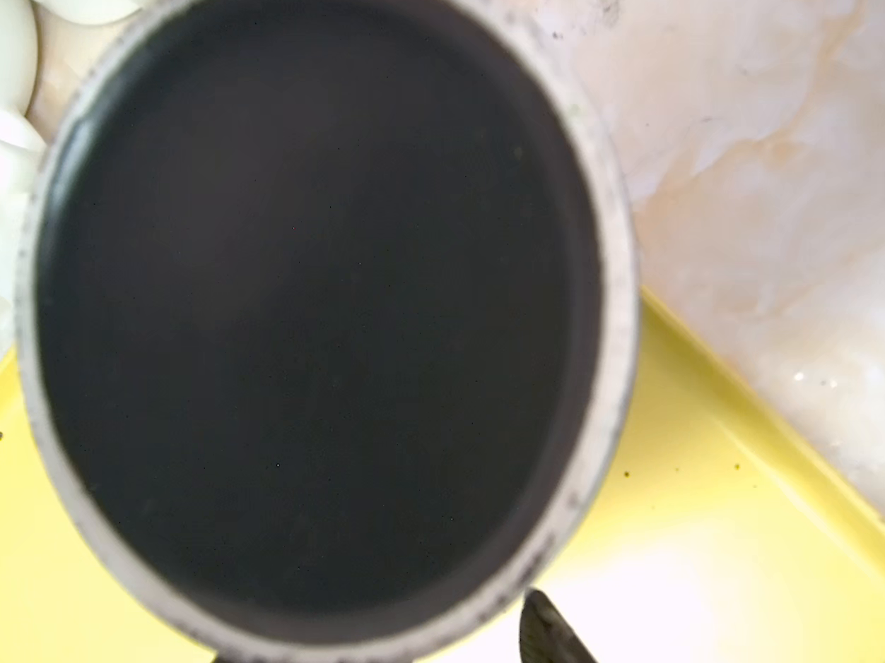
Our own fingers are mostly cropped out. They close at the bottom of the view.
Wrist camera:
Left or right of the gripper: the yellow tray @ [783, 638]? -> Confirmed: right.
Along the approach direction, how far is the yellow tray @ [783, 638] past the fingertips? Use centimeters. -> About 1.9cm, forward only.
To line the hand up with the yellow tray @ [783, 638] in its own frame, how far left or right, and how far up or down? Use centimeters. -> Move the gripper 10.0cm right and 3.1cm down.
